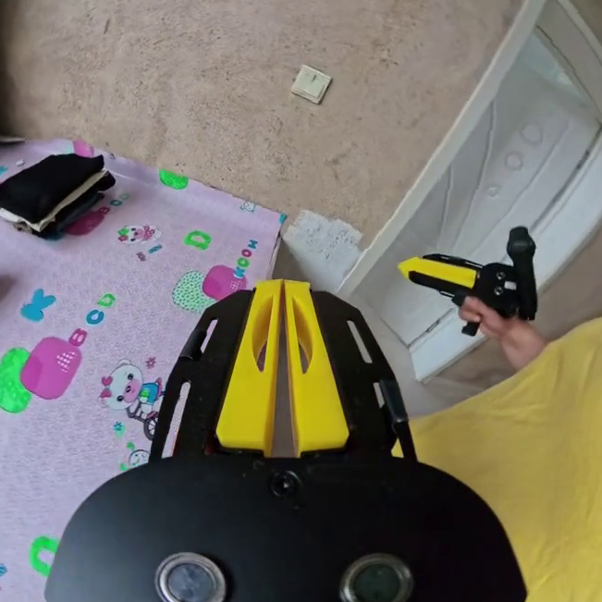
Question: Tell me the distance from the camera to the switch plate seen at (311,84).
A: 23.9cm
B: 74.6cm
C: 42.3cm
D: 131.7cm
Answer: B: 74.6cm

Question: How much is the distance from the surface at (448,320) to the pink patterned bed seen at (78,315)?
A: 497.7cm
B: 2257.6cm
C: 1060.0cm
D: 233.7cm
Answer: D: 233.7cm

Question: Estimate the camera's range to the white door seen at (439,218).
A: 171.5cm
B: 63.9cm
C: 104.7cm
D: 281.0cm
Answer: A: 171.5cm

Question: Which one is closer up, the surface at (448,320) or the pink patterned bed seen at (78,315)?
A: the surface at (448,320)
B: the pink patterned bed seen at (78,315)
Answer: B: the pink patterned bed seen at (78,315)

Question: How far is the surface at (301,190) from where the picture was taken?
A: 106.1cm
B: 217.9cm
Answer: A: 106.1cm

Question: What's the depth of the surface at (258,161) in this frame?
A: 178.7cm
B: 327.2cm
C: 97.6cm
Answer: C: 97.6cm

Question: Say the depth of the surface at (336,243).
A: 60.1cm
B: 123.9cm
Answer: B: 123.9cm

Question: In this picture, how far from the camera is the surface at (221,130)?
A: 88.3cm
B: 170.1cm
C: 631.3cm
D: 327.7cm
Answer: A: 88.3cm

